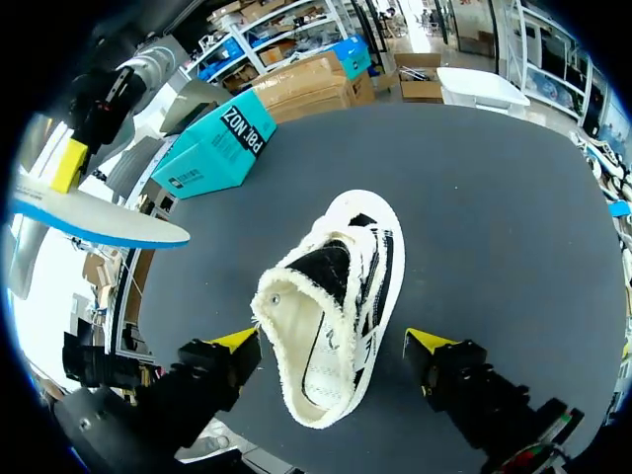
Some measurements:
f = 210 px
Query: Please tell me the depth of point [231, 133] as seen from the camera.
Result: Approximately 36.8 cm.
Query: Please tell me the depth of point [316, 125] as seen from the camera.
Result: Approximately 42.4 cm.
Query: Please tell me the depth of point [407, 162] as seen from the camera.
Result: Approximately 28.9 cm.
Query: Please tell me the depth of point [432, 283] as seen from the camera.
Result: Approximately 21.0 cm.
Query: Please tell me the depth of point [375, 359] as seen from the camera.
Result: Approximately 19.8 cm.
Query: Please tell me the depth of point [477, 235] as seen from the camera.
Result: Approximately 20.9 cm.
